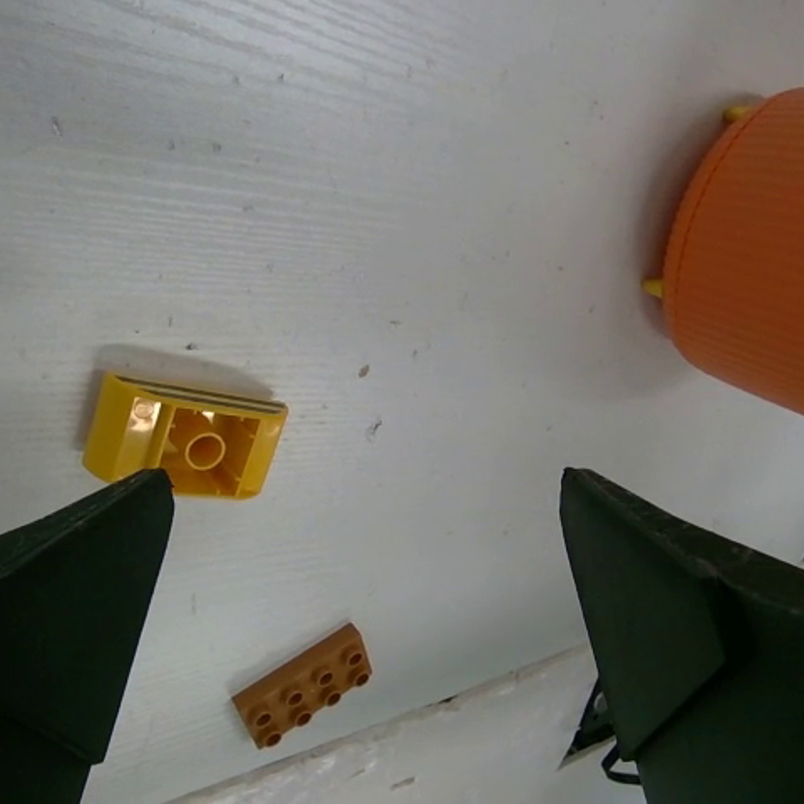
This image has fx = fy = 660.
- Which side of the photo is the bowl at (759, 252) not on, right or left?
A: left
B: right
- A
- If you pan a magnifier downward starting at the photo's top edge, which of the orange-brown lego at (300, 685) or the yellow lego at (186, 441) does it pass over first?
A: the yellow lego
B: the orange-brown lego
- A
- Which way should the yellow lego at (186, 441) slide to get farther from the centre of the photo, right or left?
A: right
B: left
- B
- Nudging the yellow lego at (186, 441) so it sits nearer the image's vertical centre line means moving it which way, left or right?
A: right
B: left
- A
